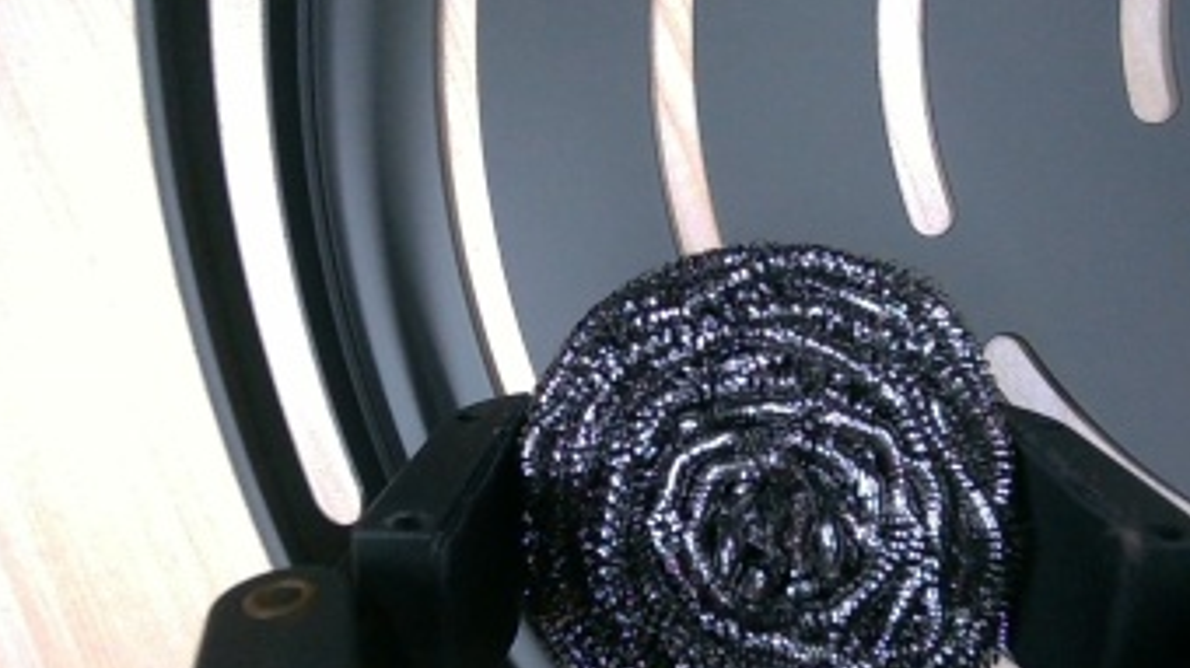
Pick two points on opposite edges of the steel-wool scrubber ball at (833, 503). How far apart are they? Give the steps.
Real size ≈ 4.5 cm
Edge pixels: (528, 515), (1007, 497)
Apparent size = √((1007 - 528)² + (515 - 497)²) = 479 px
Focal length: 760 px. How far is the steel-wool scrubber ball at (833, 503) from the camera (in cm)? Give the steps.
Distance = focal length · real size / apparent size = 760 · 4.5 / 479 = 7.1 cm
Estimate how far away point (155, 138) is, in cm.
14.9
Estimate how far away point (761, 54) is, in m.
0.136
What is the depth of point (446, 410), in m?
0.145
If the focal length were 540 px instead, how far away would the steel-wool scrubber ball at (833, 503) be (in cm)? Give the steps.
Distance = focal length · real size / apparent size = 540 · 4.5 / 479 = 5.1 cm
